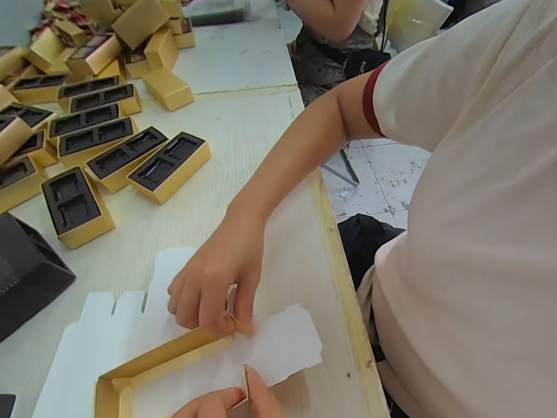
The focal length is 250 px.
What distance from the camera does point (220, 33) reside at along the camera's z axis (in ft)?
2.20

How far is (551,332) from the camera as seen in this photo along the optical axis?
14.4 cm

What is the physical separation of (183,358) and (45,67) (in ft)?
2.42

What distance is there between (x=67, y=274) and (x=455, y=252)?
0.40 m

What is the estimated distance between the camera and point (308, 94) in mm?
834

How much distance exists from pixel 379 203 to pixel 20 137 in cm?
124.0

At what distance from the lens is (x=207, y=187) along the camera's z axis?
1.234 ft

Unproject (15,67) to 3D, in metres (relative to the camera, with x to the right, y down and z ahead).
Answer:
(-0.583, -0.314, 0.552)

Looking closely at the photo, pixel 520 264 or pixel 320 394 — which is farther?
pixel 320 394

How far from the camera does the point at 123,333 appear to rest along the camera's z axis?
0.25m

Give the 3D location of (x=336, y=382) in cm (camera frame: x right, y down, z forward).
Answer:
(5.5, 16.4, 23.5)

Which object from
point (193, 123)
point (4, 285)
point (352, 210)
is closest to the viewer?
point (4, 285)

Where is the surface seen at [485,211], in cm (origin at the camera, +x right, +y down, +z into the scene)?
(15.2, 0.2, 18.3)

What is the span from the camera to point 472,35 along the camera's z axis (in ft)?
0.63

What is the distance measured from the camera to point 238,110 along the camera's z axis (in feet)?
1.57

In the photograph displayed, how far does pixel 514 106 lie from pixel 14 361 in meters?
0.50

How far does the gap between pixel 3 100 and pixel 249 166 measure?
1.568 feet

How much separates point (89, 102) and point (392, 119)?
53.3 centimetres

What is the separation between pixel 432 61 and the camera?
8.67 inches

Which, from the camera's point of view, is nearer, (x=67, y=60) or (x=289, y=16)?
(x=67, y=60)

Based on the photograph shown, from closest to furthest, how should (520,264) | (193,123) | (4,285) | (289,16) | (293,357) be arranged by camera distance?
(520,264)
(293,357)
(4,285)
(193,123)
(289,16)

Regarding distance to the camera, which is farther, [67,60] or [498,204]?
[67,60]

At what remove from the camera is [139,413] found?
213mm
